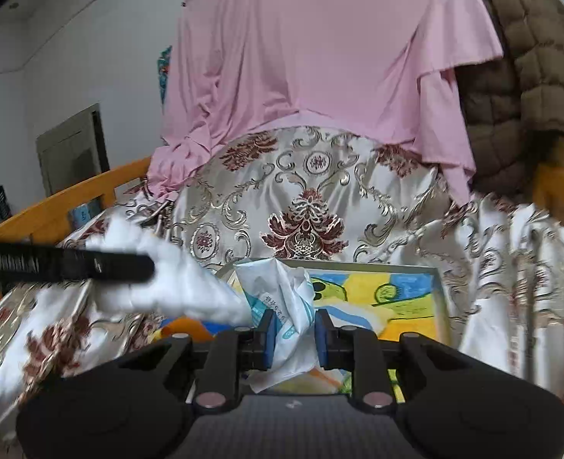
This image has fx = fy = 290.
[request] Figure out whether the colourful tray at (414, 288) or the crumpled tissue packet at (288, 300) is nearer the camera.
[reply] The crumpled tissue packet is closest.
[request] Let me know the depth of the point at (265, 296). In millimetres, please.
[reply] It's roughly 145 mm from the lens.
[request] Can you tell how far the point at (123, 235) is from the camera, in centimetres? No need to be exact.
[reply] Depth: 16 cm.
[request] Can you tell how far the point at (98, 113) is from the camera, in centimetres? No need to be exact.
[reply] Depth: 128 cm.
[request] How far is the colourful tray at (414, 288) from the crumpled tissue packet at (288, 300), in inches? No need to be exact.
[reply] Approximately 13 in.
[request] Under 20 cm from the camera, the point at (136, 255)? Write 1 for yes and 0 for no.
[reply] 1
